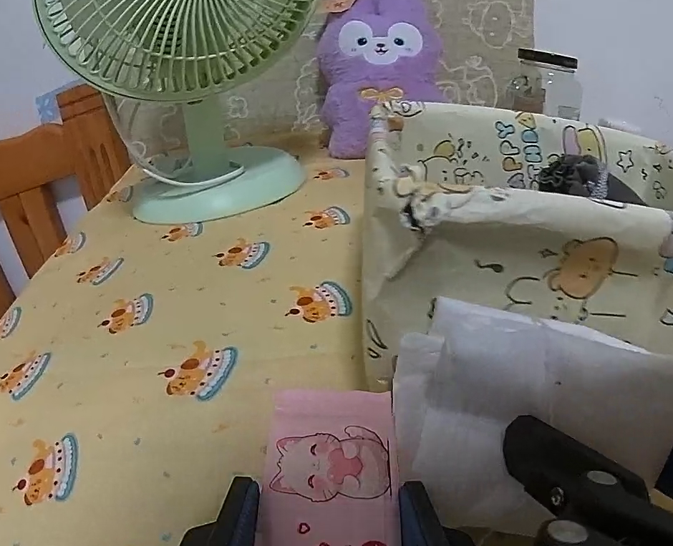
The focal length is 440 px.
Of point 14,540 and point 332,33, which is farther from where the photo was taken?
point 332,33

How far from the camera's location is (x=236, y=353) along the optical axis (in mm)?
213

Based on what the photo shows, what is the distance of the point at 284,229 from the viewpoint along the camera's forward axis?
1.101 ft

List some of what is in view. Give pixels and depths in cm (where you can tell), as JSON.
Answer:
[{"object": "green desk fan", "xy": [184, 19], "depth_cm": 25.0}, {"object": "glass jar", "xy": [549, 84]}, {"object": "purple plush toy", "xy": [381, 62], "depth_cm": 44.4}]

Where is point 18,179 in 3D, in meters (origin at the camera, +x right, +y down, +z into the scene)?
(-0.466, -0.172, 0.528)

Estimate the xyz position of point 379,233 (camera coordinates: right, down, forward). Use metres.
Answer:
(0.012, -0.011, 0.125)

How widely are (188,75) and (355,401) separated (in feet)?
0.87

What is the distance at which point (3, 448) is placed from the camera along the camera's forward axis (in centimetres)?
16.1

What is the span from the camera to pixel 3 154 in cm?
50.6

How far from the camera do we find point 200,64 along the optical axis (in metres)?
0.28

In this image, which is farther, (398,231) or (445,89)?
(445,89)

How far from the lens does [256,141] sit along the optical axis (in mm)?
559

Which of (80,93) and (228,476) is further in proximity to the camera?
(80,93)

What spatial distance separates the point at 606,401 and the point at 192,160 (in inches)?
15.74

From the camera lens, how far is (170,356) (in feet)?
0.70

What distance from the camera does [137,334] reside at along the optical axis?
0.760 feet

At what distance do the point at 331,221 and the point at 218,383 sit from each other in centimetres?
18.3

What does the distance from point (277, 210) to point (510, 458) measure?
0.984 ft
